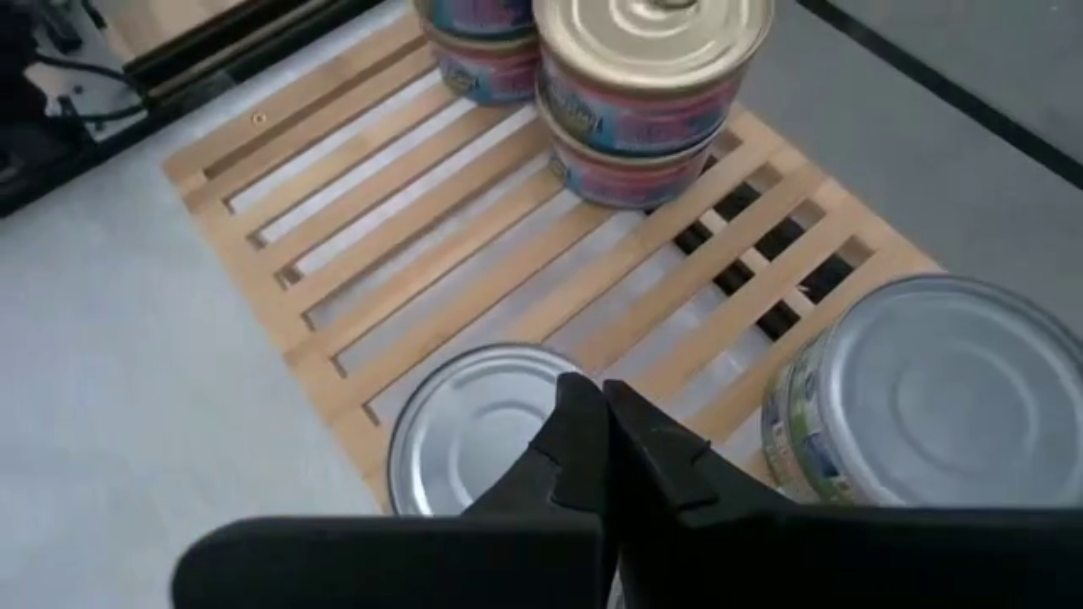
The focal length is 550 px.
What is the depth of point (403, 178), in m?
0.279
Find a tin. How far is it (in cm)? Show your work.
Pixel: (626, 183)
Endpoints: (554, 147), (694, 180)
Size in pixels = √((694 − 554)² + (180 − 147)²) = 144 px
True size ≈ 6.6 cm
Depth = focal length × true size / size in pixels = 550 × 6.6 / 144 = 25.2 cm
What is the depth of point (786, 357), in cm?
23.0
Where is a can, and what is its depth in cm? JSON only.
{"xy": [645, 58], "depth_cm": 18.6}
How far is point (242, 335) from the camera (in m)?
0.429
